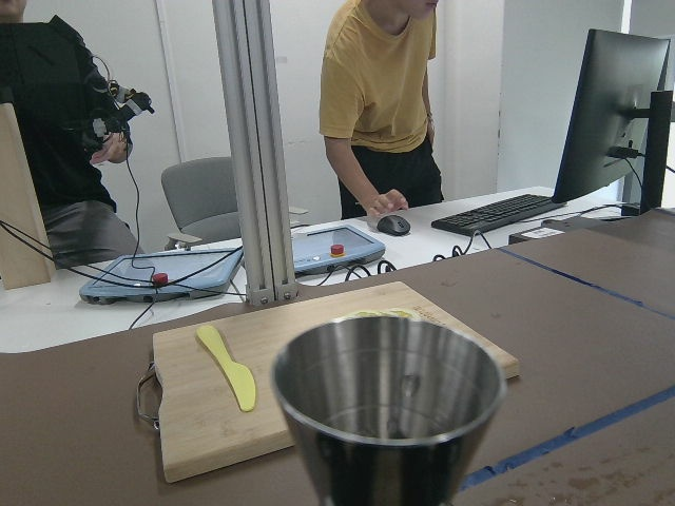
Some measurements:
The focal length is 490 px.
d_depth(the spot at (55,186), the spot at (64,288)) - 1.0 ft
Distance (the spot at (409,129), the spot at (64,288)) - 3.6 ft
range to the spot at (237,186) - 2.0 ft
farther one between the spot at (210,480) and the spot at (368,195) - The spot at (368,195)
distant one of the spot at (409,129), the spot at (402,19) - The spot at (409,129)
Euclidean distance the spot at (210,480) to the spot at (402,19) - 4.2 ft
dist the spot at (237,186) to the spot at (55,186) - 3.4 ft
